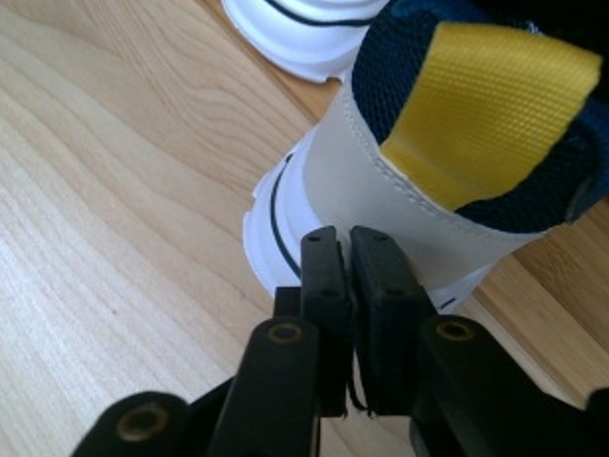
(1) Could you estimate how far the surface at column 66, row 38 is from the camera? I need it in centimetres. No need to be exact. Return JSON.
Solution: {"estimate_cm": 19}
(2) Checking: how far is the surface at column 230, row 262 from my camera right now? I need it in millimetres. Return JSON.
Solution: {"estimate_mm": 173}
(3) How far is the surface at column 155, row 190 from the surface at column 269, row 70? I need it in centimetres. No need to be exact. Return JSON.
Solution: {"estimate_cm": 8}
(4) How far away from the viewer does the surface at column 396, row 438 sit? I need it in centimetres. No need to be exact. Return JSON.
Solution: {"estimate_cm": 16}
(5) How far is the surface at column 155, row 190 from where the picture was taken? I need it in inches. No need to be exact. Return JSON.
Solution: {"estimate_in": 7}
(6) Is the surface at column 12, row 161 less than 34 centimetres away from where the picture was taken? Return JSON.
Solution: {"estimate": true}
